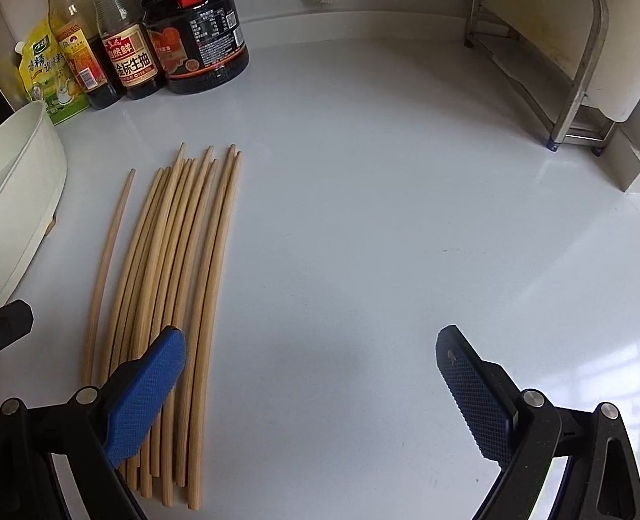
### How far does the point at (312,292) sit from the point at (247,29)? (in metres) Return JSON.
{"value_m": 0.35}

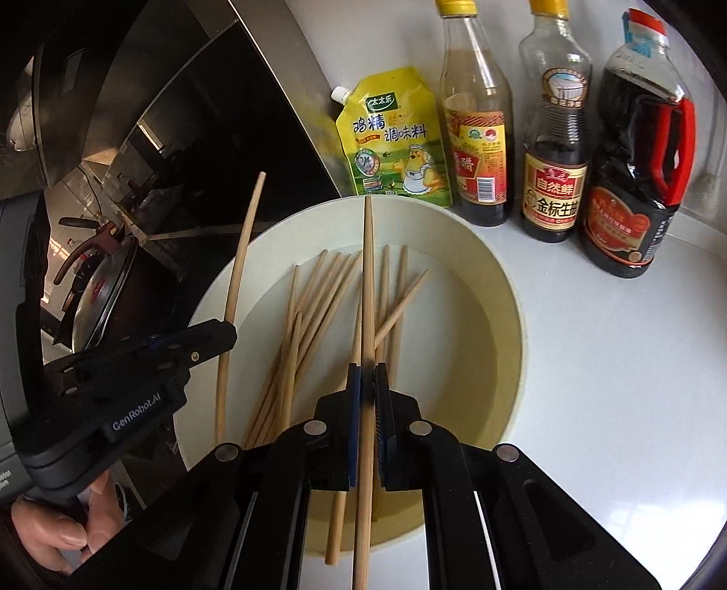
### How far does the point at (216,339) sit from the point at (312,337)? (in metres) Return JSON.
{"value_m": 0.11}

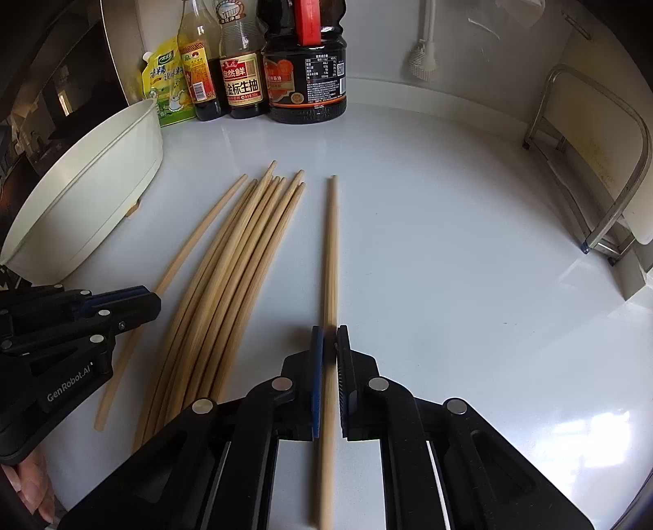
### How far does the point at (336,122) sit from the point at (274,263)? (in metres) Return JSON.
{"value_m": 0.21}

